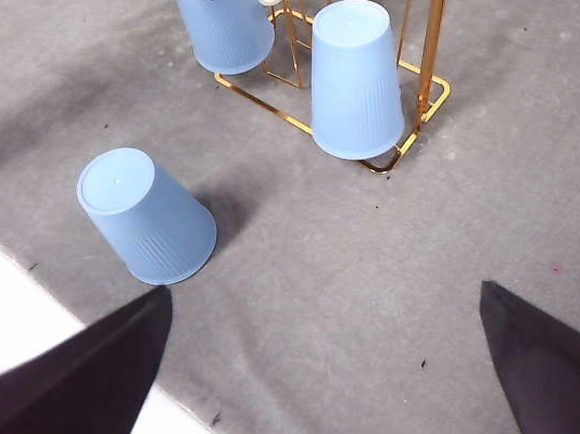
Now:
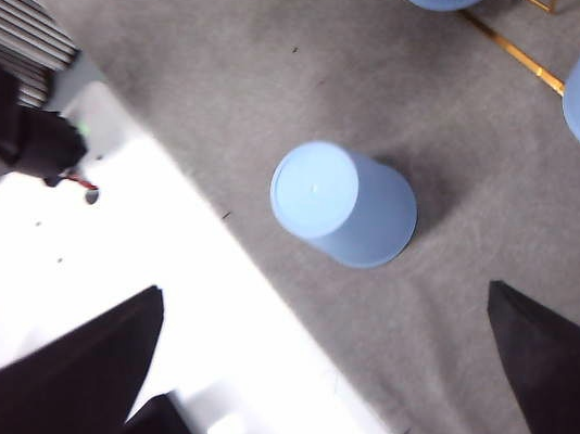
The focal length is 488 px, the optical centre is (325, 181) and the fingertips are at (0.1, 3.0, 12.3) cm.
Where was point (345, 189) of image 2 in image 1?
[144, 175]
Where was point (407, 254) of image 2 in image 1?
[211, 264]
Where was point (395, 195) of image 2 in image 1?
[196, 210]
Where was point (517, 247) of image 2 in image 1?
[296, 241]
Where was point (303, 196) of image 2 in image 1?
[107, 186]
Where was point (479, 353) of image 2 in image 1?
[275, 327]
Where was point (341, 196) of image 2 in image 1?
[140, 181]
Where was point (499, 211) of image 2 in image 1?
[280, 218]
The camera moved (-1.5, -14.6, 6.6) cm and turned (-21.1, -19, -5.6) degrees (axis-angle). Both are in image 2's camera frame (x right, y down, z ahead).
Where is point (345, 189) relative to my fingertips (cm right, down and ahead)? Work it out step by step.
In image 1: (144, 175)
Lens distortion: small
Without the rotation = (144, 175) rotated by (21.1, 19, 5.6) degrees = (318, -19)
Disparity in y = -19 - 189 = -208 px
Pixels from centre = -19 - 181 = -200 px
Depth = (focal length * move down - pixels from centre * move ahead) / disparity = (488 * (-14.6) - (-200) * 6.6) / (-208) = (-7124.8 - (-1320)) / (-208) = -5804.8 / (-208) = 27.9 cm
Right of the camera = (x - centre x) * depth / focal length = (345 - 325) * 27.9 / 488 = 1.1 cm
Down from the camera = (y - centre y) * depth / focal length = (189 - 181) * 27.9 / 488 = 0.5 cm
Offset = (right, down, depth) - fingertips = (1.1, 0.5, 27.9) - (0.1, 3.0, 12.3) = (1.0, -2.5, 15.6) cm
If I closed now, would that point be between the fingertips? no
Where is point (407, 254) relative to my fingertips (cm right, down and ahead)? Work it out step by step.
In image 1: (211, 264)
Lens distortion: small
Without the rotation = (211, 264) rotated by (21.1, 19, 5.6) degrees = (378, 77)
Disparity in y = 77 - 254 = -177 px
Pixels from centre = 77 - 181 = -104 px
Depth = (focal length * move down - pixels from centre * move ahead) / disparity = (488 * (-14.6) - (-104) * 6.6) / (-177) = (-7124.8 - (-686.4)) / (-177) = -6438.4 / (-177) = 36.4 cm
Right of the camera = (x - centre x) * depth / focal length = (407 - 325) * 36.4 / 488 = 6.1 cm
Down from the camera = (y - centre y) * depth / focal length = (254 - 181) * 36.4 / 488 = 5.4 cm
Offset = (right, down, depth) - fingertips = (6.1, 5.4, 36.4) - (0.1, 3.0, 12.3) = (6.0, 2.4, 24.1) cm
If I closed now, would that point be between the fingertips? no
